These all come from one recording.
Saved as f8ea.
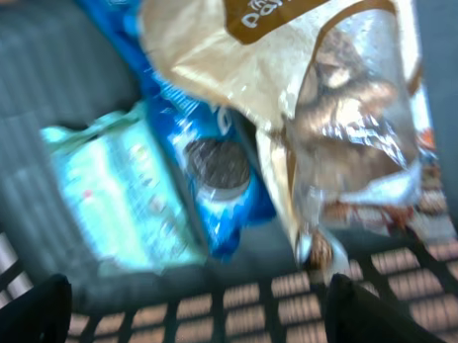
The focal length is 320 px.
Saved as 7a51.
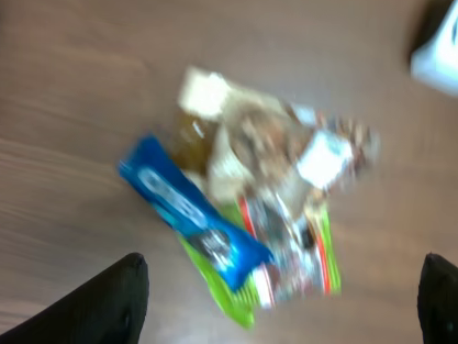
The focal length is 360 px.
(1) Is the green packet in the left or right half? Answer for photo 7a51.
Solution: Right.
